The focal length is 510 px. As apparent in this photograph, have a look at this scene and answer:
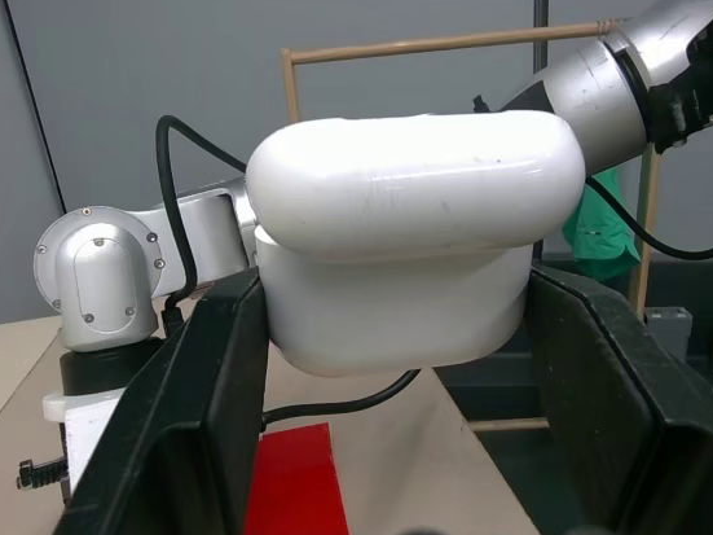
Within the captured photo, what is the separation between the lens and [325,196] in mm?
71

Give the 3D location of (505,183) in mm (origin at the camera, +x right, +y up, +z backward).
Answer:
(21, 12, -73)

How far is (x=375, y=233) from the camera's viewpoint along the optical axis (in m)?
0.074

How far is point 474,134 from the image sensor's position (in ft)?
0.247

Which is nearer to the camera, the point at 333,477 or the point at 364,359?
the point at 364,359

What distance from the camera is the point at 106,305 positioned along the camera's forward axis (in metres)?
0.243

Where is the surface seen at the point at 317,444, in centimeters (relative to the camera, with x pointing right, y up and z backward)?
(-2.6, -11.8, -33.9)

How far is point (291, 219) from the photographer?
0.240ft

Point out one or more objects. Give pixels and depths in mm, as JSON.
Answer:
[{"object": "case", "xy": [416, 255], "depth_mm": 81}]

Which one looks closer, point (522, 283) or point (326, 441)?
point (522, 283)

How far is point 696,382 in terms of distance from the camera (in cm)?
6.3

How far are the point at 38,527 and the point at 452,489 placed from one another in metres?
0.264

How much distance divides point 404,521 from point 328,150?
0.920 ft

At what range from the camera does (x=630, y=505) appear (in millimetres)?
66

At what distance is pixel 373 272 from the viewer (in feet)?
0.286

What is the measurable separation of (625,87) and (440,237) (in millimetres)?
239

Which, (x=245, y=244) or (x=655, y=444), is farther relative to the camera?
(x=245, y=244)

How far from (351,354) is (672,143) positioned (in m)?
0.255
